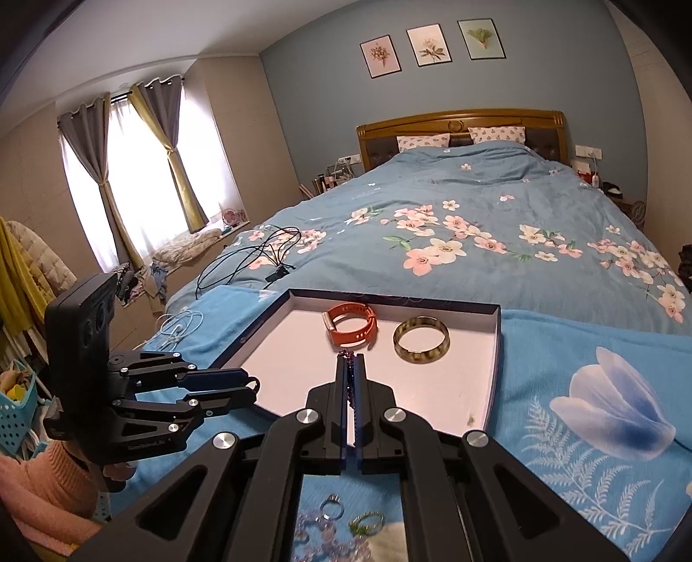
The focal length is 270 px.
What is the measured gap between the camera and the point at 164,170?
1.882 m

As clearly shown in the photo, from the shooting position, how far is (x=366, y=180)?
1555 mm

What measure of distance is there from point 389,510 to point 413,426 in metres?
0.137

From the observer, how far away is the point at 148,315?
5.504 feet

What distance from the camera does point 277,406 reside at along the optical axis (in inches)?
10.08

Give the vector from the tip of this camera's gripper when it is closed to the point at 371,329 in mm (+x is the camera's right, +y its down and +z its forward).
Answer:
(26, -3, 169)

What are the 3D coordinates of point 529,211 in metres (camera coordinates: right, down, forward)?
(0.641, -0.311, 0.738)

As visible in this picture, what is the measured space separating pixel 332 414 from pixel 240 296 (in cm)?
46.0

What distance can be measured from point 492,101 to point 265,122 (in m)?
2.217

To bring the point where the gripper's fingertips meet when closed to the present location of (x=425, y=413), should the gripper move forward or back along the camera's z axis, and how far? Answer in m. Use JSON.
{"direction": "forward", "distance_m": 0.081}

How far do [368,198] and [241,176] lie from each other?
5.941 ft

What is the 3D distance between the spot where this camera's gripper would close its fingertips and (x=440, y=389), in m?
0.137

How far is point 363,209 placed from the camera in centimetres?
94.3

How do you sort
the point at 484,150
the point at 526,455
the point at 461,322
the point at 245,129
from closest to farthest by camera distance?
the point at 526,455 < the point at 461,322 < the point at 484,150 < the point at 245,129

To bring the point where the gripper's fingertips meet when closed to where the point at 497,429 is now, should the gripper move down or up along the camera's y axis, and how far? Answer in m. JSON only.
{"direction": "down", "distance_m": 0.071}

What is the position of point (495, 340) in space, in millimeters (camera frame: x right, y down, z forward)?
(152, 42, 241)

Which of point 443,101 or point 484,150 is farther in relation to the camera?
point 443,101

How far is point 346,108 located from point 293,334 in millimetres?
2493

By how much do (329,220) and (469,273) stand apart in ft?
2.371

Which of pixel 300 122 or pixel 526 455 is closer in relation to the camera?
pixel 526 455

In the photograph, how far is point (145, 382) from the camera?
16.2 cm

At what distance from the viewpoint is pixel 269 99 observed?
223.2 centimetres

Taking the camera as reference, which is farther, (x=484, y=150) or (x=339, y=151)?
(x=339, y=151)

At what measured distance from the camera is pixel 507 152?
1.287 metres

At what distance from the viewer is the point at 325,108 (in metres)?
2.124

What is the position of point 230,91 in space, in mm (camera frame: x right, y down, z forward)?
(-1167, -2068, 1845)

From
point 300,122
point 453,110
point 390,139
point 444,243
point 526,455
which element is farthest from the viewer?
point 300,122
